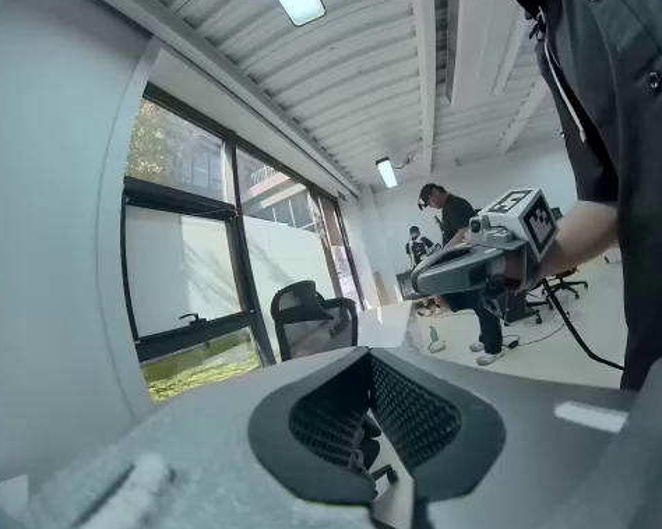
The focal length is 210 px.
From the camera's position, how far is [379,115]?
211.5cm

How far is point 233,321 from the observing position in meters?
1.357

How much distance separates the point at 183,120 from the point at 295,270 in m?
1.709

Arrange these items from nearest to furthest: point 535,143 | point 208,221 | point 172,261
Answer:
point 172,261, point 208,221, point 535,143

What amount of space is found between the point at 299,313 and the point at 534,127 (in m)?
4.292

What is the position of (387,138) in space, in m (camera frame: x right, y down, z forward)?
(0.756, -1.768, 2.576)

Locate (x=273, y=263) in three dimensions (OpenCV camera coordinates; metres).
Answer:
(-0.547, -0.010, 1.987)

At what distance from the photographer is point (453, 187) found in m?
3.142

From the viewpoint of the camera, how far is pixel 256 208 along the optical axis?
1920mm

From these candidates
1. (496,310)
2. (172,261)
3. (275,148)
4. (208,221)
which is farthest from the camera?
(275,148)

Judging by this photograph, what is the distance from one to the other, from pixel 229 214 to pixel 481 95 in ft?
9.120

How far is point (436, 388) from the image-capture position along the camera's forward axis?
0.065 metres

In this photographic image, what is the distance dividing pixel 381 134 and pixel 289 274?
2165 mm

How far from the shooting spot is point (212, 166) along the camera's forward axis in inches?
59.70

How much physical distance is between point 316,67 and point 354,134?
108.3 centimetres

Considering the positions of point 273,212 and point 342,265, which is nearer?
point 273,212

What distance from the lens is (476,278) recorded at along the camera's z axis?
18.7 cm

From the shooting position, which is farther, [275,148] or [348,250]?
[348,250]

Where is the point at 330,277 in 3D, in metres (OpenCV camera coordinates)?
(-0.012, 0.178, 2.981)

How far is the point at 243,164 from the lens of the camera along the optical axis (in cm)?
184.7

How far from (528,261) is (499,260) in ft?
0.151

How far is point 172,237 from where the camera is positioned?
1155 millimetres

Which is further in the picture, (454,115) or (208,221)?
(454,115)
